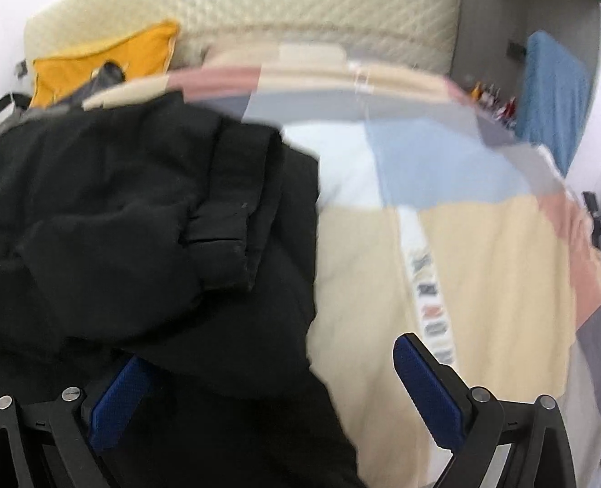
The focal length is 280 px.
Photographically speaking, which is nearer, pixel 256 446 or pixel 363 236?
pixel 256 446

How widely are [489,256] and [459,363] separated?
0.12 metres

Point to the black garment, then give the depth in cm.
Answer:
[105, 233], 7.8 cm

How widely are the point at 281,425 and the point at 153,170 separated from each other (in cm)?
13.0

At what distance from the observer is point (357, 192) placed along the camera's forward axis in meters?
0.27

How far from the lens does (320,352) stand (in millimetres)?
160

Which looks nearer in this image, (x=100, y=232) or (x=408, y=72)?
(x=100, y=232)

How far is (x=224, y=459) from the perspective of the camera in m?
0.09

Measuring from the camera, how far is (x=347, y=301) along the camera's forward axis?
18.8 cm

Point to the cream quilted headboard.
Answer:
[277,2]

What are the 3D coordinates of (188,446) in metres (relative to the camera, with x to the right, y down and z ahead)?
(-0.048, 0.090, 0.092)

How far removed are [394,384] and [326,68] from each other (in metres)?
0.59

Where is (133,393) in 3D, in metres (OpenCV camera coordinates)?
(-0.057, 0.052, 0.073)

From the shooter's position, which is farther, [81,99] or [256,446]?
[81,99]

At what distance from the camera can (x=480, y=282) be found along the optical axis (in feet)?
0.66

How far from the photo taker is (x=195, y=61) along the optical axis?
737 millimetres

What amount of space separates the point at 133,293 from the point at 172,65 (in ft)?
3.21

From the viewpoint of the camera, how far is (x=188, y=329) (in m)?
0.09

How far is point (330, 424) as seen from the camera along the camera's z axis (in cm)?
11.1
